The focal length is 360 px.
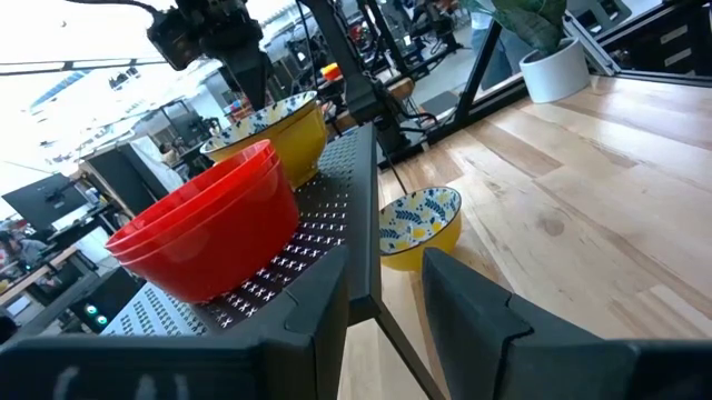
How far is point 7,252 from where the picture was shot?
290.2cm

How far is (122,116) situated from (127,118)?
50 mm

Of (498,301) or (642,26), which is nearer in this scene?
(498,301)

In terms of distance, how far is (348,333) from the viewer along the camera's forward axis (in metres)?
0.34

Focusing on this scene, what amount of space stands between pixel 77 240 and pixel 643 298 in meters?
4.21

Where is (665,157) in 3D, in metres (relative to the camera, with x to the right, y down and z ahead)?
(0.292, -0.044, 0.339)

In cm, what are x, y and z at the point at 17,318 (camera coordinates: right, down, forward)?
(-274.0, 92.3, 286.2)

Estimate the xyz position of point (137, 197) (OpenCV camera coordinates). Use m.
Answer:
(-2.304, -0.064, 3.717)

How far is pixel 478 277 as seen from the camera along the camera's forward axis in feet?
0.28

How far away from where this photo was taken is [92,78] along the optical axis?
4.06m

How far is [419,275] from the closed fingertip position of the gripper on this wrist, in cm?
26.8

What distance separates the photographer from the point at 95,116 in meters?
4.12

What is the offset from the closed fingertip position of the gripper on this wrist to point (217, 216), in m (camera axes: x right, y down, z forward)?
(-0.084, -0.012, 0.078)

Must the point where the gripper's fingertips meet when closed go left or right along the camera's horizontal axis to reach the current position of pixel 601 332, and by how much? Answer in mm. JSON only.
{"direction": "right", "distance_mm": 146}

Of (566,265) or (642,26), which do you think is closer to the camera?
(566,265)

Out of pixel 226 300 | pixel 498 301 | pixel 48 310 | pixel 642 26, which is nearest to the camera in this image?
pixel 498 301

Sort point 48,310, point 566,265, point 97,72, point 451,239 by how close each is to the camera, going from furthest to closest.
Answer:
1. point 97,72
2. point 48,310
3. point 451,239
4. point 566,265

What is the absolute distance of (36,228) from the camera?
3119mm

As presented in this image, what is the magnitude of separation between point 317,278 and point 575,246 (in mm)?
291

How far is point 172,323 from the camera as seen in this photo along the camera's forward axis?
0.18 metres

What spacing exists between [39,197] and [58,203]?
0.494 ft

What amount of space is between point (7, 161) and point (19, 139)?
0.27 metres

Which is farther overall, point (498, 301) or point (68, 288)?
point (68, 288)

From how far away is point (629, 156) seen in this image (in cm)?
36.5

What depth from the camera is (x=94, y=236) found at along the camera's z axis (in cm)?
348.5

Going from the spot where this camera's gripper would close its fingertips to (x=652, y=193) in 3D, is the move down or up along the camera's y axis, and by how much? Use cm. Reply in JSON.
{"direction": "up", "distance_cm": 2.7}

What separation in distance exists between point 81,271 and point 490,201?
13.132 ft
